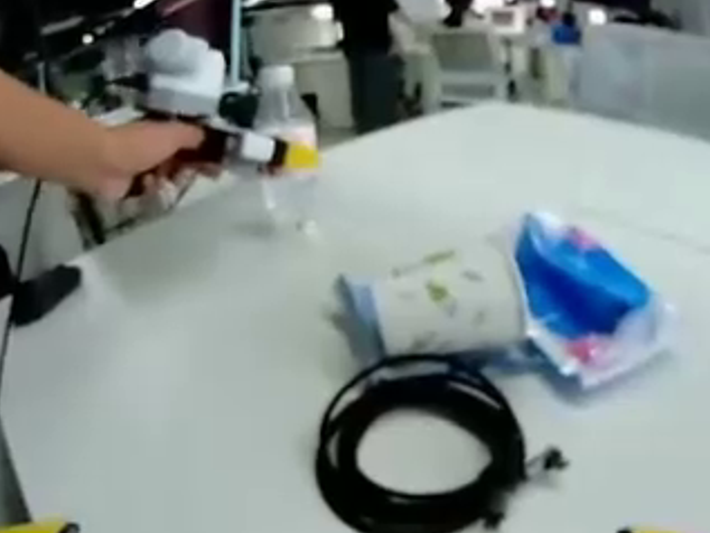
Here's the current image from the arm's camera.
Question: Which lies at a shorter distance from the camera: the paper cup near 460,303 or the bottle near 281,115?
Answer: The paper cup.

